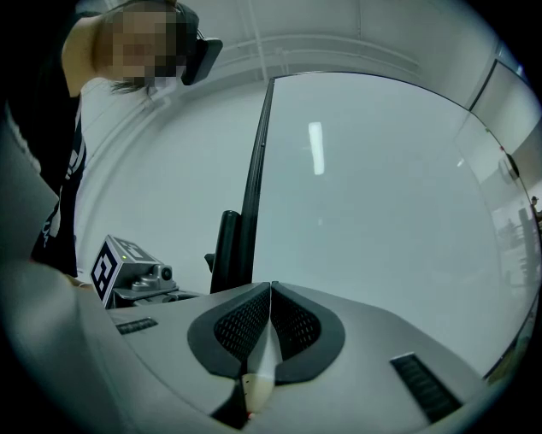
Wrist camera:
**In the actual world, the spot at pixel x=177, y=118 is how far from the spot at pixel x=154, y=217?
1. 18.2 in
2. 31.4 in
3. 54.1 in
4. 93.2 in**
3. 54.1 in

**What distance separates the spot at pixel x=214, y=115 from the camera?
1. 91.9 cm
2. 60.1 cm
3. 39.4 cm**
1. 91.9 cm

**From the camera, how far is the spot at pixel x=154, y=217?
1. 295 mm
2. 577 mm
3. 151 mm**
2. 577 mm

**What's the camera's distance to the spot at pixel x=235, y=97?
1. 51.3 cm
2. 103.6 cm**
2. 103.6 cm

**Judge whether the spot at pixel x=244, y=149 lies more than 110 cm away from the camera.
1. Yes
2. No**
2. No

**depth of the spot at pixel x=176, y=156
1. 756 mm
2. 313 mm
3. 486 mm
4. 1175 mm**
1. 756 mm

